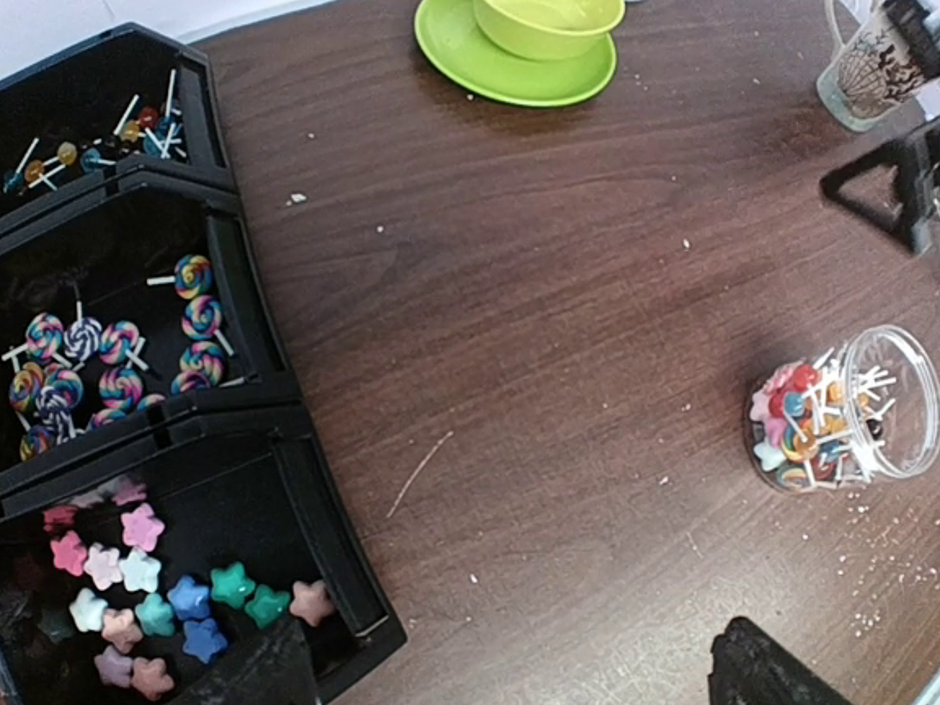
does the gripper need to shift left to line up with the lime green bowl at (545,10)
No
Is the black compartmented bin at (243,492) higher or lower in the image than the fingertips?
Higher
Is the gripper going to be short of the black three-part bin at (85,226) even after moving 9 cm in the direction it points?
Yes
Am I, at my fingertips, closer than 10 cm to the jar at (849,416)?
No
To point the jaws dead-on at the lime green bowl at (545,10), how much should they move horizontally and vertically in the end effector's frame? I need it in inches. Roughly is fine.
Right: 1 in and up: 8 in
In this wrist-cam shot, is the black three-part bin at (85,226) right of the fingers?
No
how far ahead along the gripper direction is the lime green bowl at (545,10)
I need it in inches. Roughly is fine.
About 15 in
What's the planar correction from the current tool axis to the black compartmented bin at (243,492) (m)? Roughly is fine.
Left: 0.13 m and down: 0.07 m
